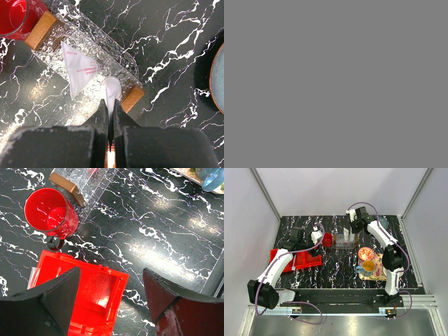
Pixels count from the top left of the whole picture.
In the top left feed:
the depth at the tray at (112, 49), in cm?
The depth is 27.9 centimetres.
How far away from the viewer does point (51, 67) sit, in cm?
Close to 21.8 centimetres.
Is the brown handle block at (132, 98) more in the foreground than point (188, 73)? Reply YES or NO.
YES
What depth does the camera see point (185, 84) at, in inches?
About 11.6 inches.
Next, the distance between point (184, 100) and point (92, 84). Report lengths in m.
Straight line: 0.211 metres.
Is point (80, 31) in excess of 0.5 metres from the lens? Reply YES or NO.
NO
